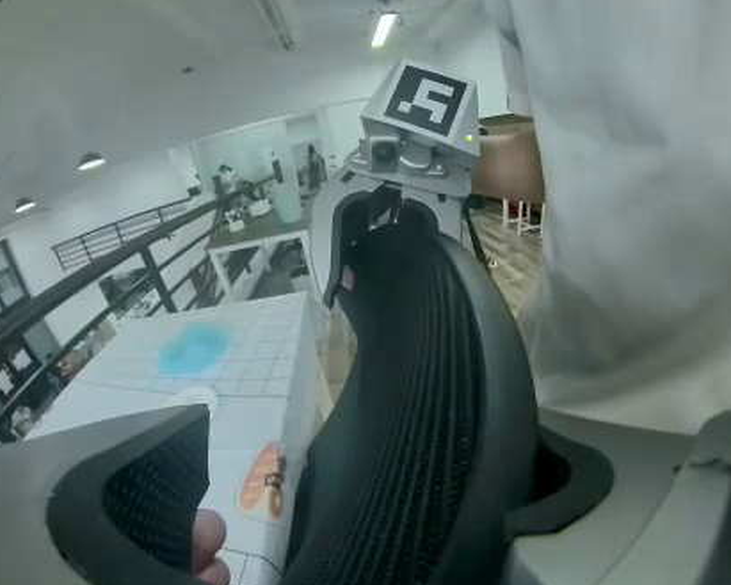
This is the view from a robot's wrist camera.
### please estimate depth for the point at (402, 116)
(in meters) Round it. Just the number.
0.16

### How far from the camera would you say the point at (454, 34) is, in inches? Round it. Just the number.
134

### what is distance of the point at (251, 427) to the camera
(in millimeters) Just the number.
477

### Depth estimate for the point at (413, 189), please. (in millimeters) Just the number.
193

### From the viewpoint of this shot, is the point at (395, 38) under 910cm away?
Yep.

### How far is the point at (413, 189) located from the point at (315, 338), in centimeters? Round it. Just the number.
81

